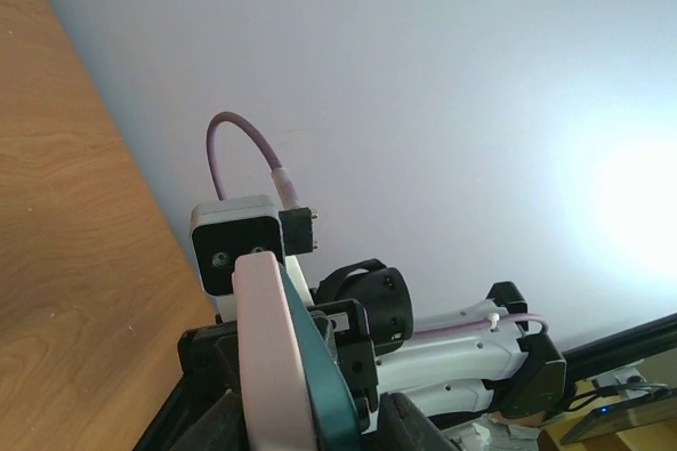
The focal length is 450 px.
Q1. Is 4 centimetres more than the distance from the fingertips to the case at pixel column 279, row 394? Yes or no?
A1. Yes

